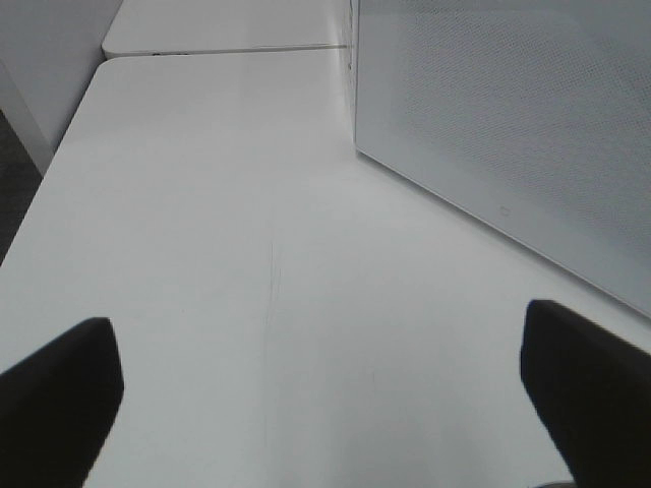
Which is closer: the spot at pixel [367, 123], the door near [508, 121]?
Answer:
door near [508, 121]
Tell me which of the spot at pixel [101, 27] and the spot at pixel [473, 103] sits nearer to the lens.
Answer:
spot at pixel [473, 103]
Tell me the distance from the viewpoint to the spot at pixel [197, 239]. (in centimeters) Leave out the unit.
Answer:
48.5
